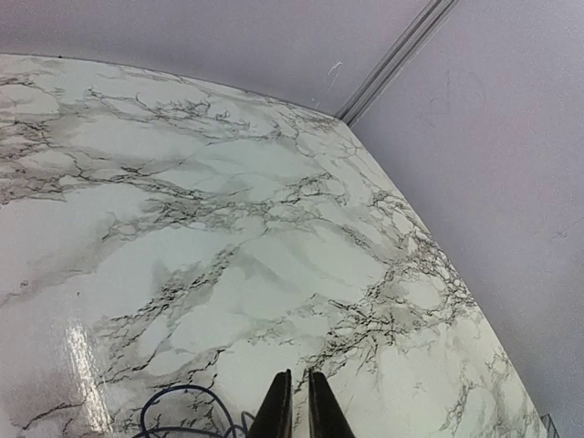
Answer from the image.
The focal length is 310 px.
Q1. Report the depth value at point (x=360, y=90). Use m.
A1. 0.586 m or so.

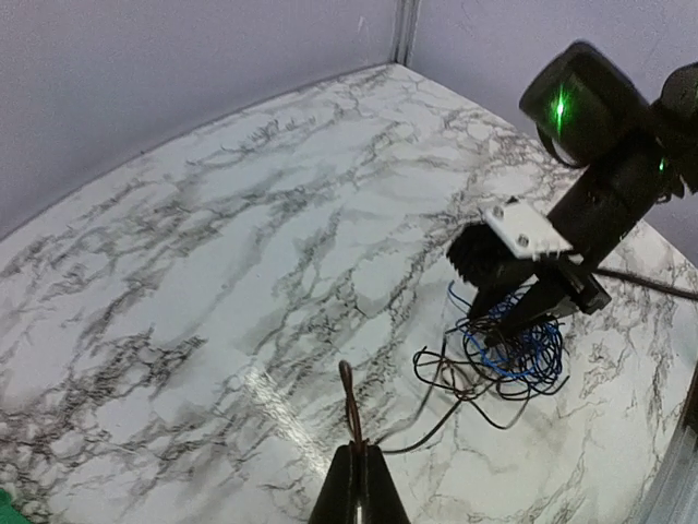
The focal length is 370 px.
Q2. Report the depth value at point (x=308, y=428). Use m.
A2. 0.260 m or so.

